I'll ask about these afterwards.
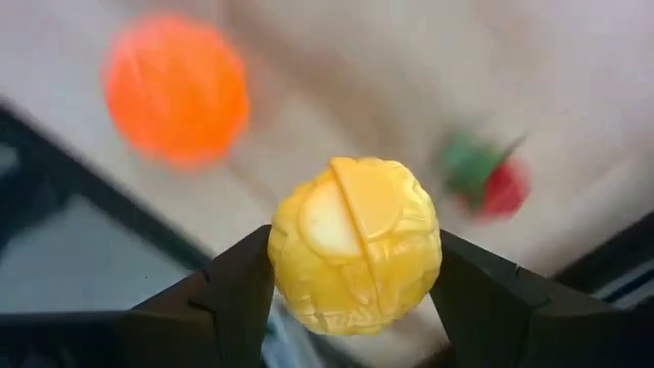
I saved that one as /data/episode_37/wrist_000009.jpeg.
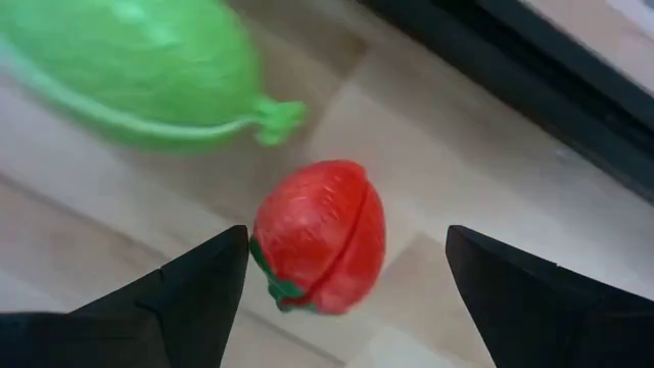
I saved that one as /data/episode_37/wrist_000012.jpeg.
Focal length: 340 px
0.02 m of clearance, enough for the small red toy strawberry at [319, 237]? no
